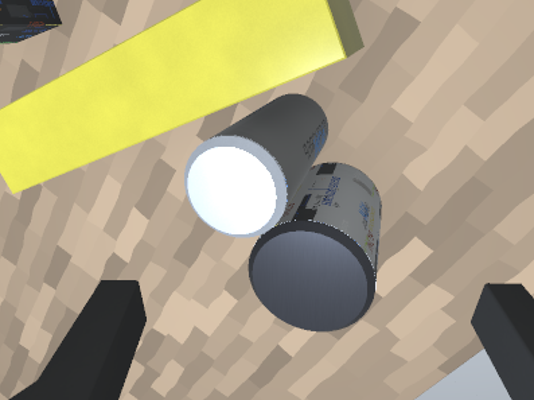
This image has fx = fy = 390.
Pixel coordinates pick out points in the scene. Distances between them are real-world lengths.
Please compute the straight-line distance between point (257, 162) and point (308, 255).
6.7 cm

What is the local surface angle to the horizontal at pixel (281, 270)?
0 deg

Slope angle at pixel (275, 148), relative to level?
89 deg

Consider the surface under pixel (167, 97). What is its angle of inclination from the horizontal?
0 deg

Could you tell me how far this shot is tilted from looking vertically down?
30 deg

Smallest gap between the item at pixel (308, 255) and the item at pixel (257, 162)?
0.7 cm

